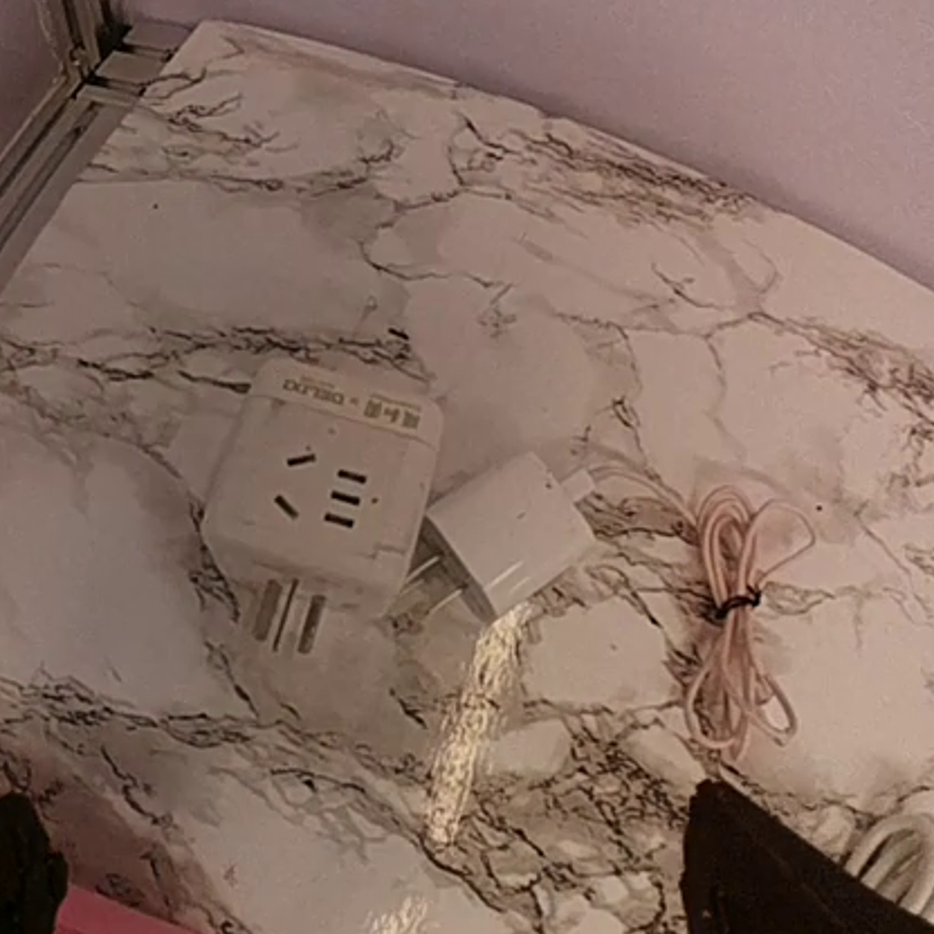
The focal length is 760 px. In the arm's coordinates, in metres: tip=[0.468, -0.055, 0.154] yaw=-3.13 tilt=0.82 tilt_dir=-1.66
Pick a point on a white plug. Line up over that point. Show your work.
White plug: pixel (317, 495)
Where the gripper would land: (324, 787)
Offset right in the image: about -0.004 m
Offset up in the image: about 0.079 m
Image right, in the arm's axes = (cos(yaw), sin(yaw)) = (cos(-3.13), sin(-3.13)) = (-1.000, -0.012)
Image up, in the arm's axes = (-sin(yaw), cos(yaw)) = (0.012, -1.000)
Move = offset right * image right + offset up * image up = -0.004 * (-1.000, -0.012) + 0.079 * (0.012, -1.000) = (0.005, -0.079) m
Goal = tip + move = (0.468, -0.055) + (0.005, -0.079) = (0.473, -0.134) m
Length of the move = sqrt(0.005^2 + (-0.079)^2) = 0.079 m
Lined up before moving (within 0.02 m)? 0.079 >= 0.02, so no
